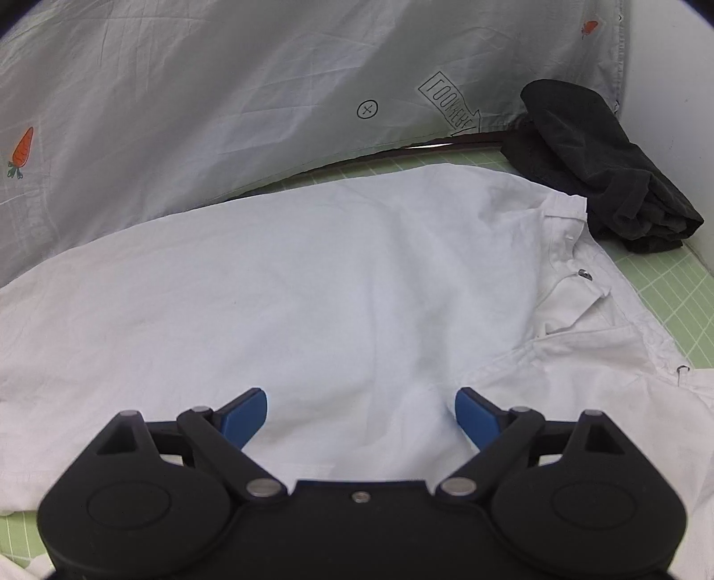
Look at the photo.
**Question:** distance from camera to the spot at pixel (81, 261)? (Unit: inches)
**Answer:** 12in

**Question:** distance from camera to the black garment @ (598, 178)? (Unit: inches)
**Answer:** 11in

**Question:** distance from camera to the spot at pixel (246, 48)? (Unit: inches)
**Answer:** 10in

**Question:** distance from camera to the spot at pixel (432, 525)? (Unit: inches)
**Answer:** 2in

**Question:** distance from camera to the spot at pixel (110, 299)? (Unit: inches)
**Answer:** 11in

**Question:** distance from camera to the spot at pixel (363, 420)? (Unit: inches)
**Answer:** 8in

